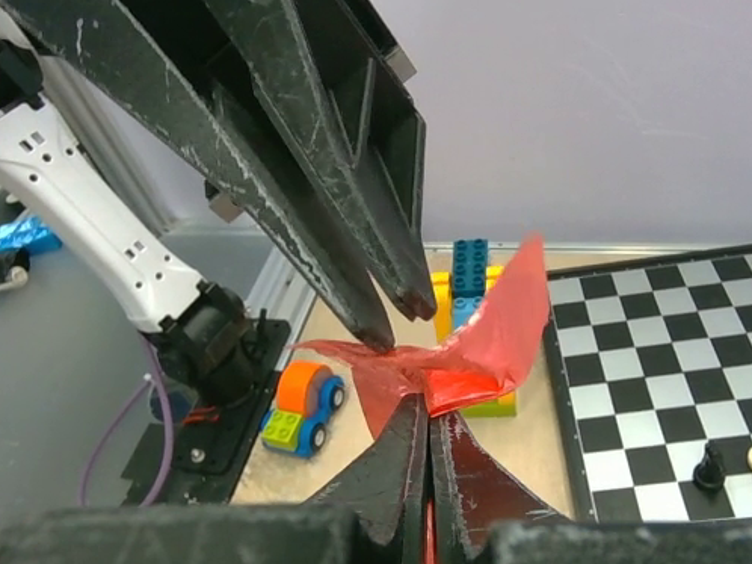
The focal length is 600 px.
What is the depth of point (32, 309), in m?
0.814
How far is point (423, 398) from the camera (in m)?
0.138
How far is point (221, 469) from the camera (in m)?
0.587
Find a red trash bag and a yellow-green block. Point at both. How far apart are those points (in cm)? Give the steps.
Red trash bag: pixel (486, 357), depth ≈ 13.3 cm
Yellow-green block: pixel (281, 431), depth ≈ 57.3 cm
Difference in the image plane ≈ 18.3 cm
Depth difference = 57.3 - 13.3 = 44.0 cm
Straight-line distance = √(difference in the image plane² + depth difference²) = √(18.3² + 44.0²) = 47.7 cm
